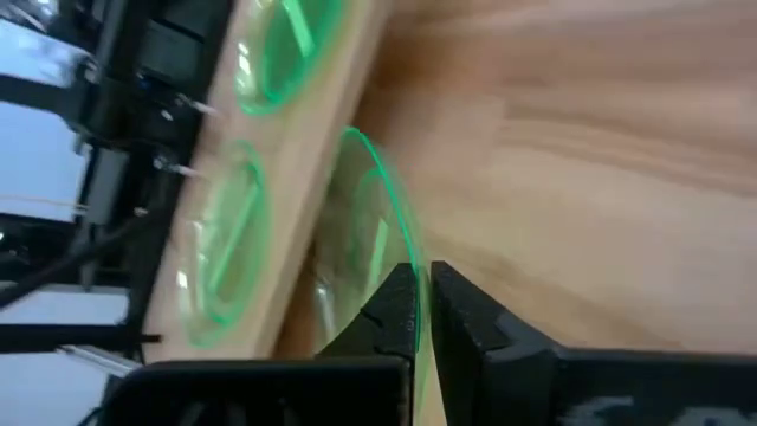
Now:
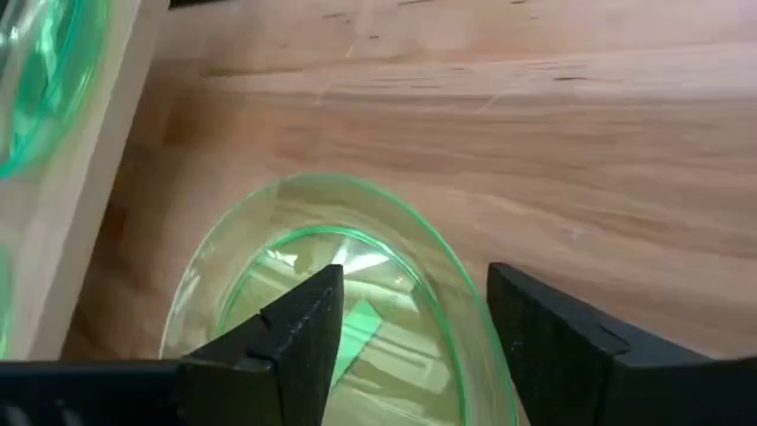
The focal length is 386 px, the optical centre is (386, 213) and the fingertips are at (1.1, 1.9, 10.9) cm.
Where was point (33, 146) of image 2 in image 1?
[288, 87]
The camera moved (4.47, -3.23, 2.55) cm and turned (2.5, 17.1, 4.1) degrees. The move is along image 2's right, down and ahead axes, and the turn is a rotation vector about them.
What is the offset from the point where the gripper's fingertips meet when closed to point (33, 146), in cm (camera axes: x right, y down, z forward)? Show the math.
Same point in image 1: (288, 87)
Lens distortion: small
With the camera's turn undone = (288, 87) rotated by (-2.5, -17.1, -4.1) degrees = (144, 102)
Disparity in x = 144 − 33 = 111 px
Pixels from centre = 144 − 386 = -242 px
Depth = (focal length × move right − pixels from centre × move ahead) / disparity = (386 × 4.47 − (-242) × 2.55) / 111 = (1725.42 − (-617.1)) / 111 = 2342.52 / 111 = 21.1 cm
Right of the camera ≈ -19.6 cm
Down from the camera ≈ -3.8 cm
From the fingertips = (right, down, depth) − fingertips = (-19.6, -3.8, 21.1) − (1.1, 1.9, 10.9) = (-20.7, -5.7, 10.2) cm
Would the fingertips close on that exact spot? no
